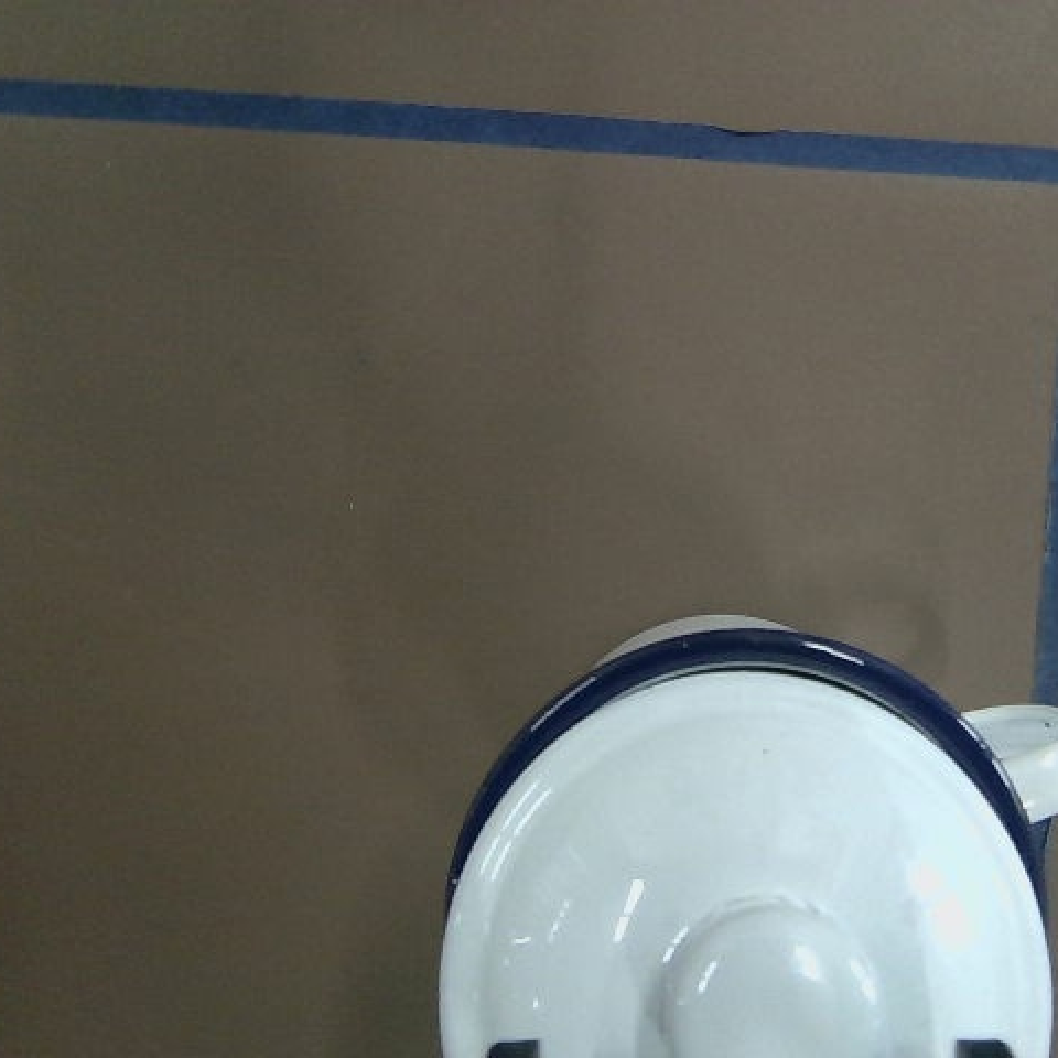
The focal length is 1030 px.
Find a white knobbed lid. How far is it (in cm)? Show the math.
Location: (763, 882)
Edge pixels: (463, 864), (1023, 864)
Size in pixels = 1023 - 463 = 560 px
Physical size ≈ 9.3 cm
Depth = focal length · physical size / size in pixels = 1030 · 9.3 / 560 = 17.1 cm
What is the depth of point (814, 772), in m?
0.163
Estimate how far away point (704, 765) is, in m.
0.164
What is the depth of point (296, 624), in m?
0.286
